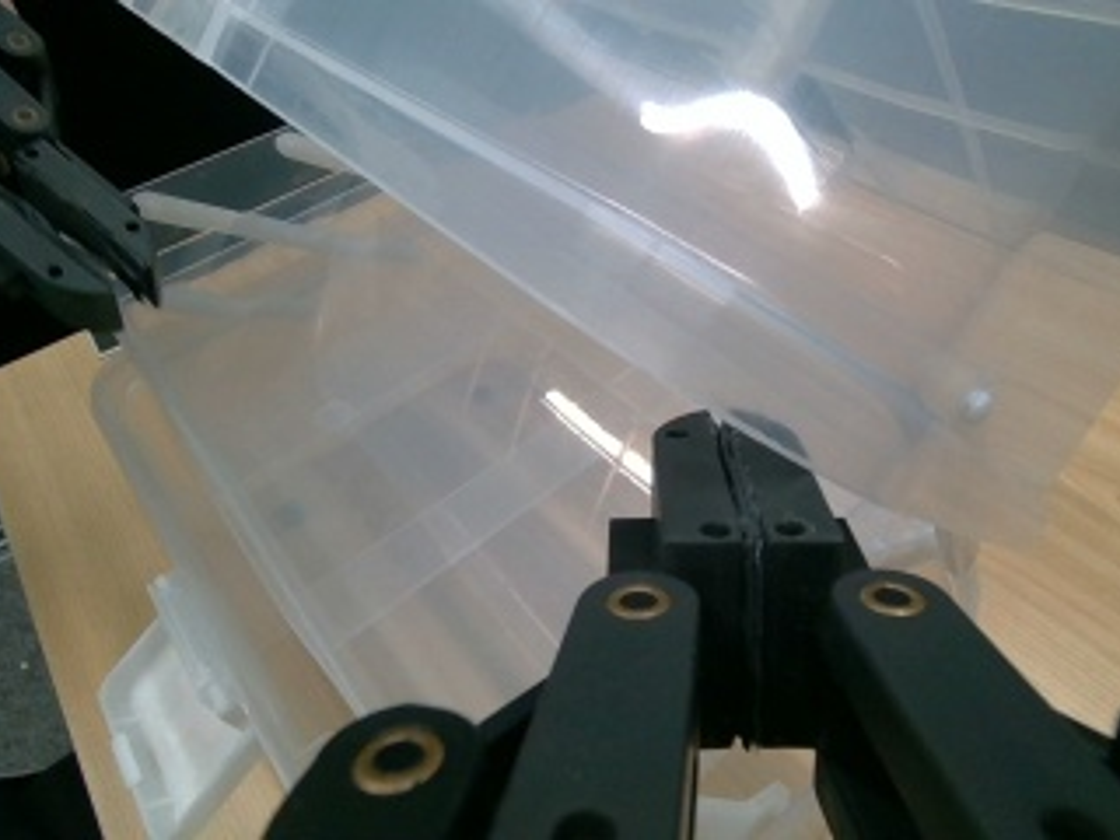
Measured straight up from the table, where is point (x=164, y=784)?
7 cm
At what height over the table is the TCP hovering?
21 cm
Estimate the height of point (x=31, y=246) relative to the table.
21 cm
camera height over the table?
30 cm
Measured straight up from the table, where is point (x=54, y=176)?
21 cm
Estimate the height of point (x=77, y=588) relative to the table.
0 cm
